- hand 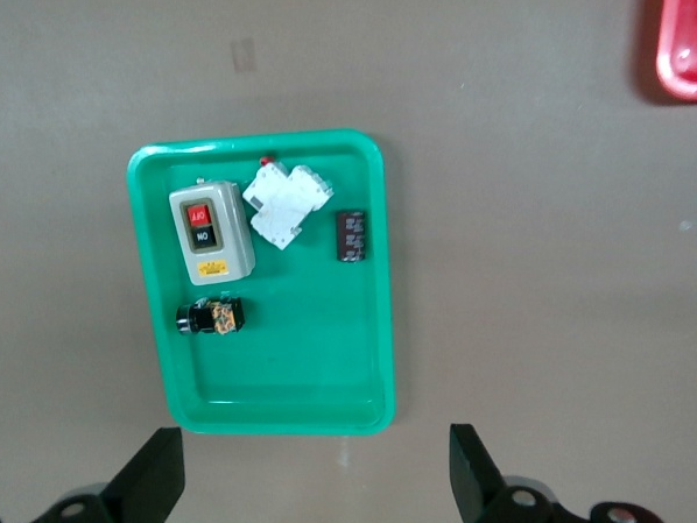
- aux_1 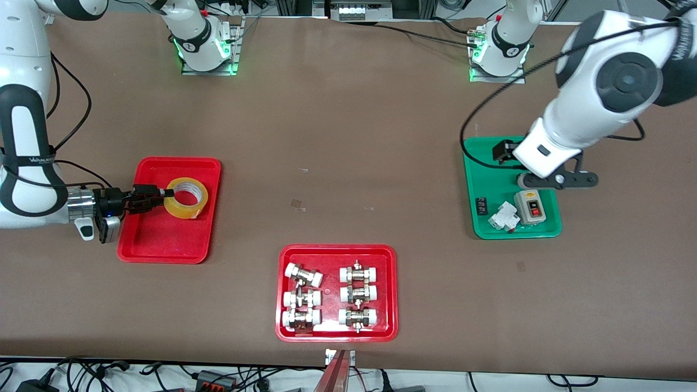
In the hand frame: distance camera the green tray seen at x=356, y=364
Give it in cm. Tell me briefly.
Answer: About 51.5 cm from the camera.
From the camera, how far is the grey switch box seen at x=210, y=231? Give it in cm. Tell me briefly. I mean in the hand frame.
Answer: About 44.0 cm.
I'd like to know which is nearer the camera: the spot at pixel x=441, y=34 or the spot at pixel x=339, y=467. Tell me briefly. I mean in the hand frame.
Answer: The spot at pixel x=441, y=34 is nearer the lens.
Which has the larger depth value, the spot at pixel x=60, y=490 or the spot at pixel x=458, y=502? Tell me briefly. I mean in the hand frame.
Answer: That would be the spot at pixel x=60, y=490.
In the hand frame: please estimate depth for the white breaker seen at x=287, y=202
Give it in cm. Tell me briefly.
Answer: Maybe 44.1 cm.
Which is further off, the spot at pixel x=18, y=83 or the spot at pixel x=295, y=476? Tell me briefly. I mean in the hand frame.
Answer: The spot at pixel x=295, y=476 is more distant.
